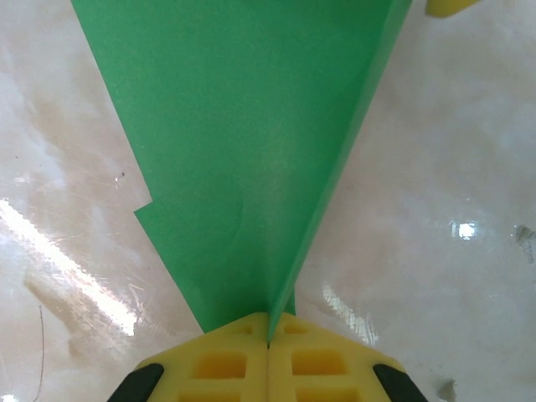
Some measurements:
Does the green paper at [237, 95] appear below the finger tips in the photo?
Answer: No.
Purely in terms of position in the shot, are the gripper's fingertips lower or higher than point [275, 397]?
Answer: In the shot, the gripper's fingertips appear higher than point [275, 397].
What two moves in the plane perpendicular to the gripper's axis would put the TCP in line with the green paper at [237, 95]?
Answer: Move 0.9 cm left and 6.0 cm up.
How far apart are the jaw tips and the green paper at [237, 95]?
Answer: It measures 6.6 cm.
